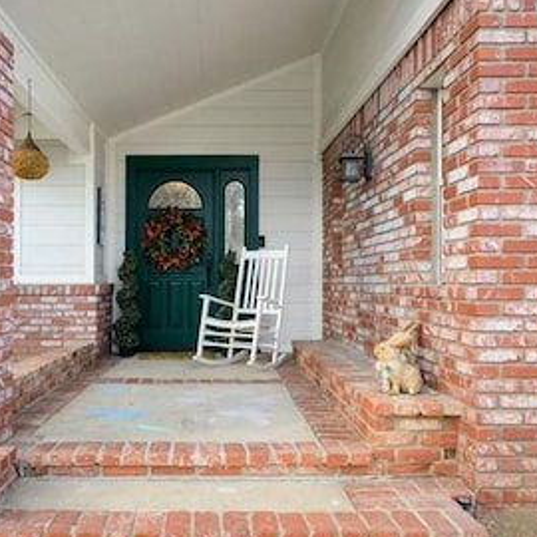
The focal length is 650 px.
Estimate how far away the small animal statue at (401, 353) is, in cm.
289.3
